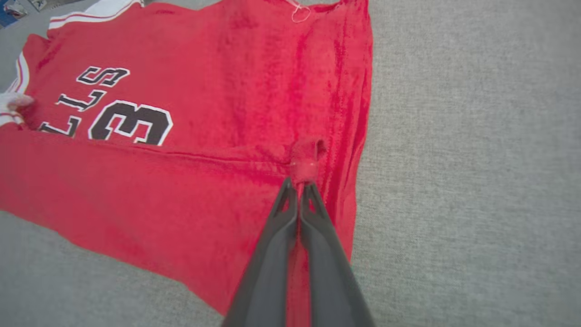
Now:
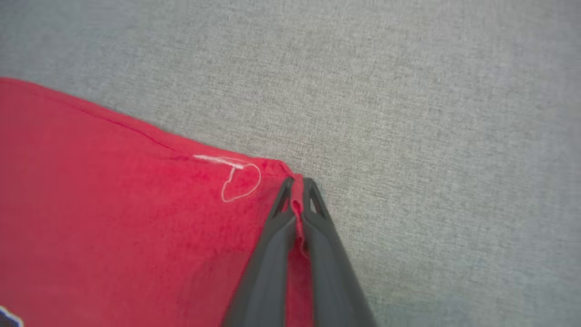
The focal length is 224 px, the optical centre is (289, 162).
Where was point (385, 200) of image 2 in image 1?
[404, 56]
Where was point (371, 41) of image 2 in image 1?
out of view
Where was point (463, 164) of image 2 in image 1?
[454, 31]
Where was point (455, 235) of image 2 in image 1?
[461, 67]
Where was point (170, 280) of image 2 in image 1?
[263, 115]
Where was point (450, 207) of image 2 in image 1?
[452, 53]
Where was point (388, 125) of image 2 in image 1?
[396, 21]
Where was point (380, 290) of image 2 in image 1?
[415, 105]
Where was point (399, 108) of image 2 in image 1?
[401, 12]
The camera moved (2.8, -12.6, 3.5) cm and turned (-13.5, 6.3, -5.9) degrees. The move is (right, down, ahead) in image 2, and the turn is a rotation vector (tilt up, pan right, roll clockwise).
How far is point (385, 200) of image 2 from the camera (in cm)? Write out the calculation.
Match in image 1: (404, 56)
Lens distortion: small
Without the rotation = (404, 56) rotated by (13.5, -6.3, 5.9) degrees = (402, 4)
Parallax in y = 4 - 200 = -196 px
Pixels from centre = 4 - 162 = -158 px
Depth = (focal length · move down - pixels from centre · move ahead) / parallax = (224 · (-12.6) - (-158) · 3.5) / (-196) = (-2822.4 - (-553)) / (-196) = -2269.4 / (-196) = 11.6 cm
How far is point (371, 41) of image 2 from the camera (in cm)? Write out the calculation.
Match in image 1: out of view, so can't triangulate
Depth ≈ 13.5 cm
